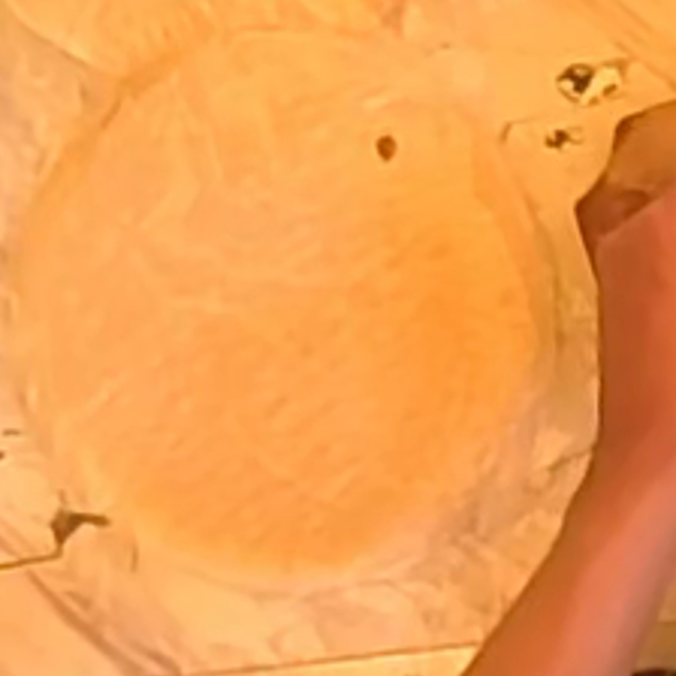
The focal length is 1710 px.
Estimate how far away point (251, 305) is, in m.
0.693
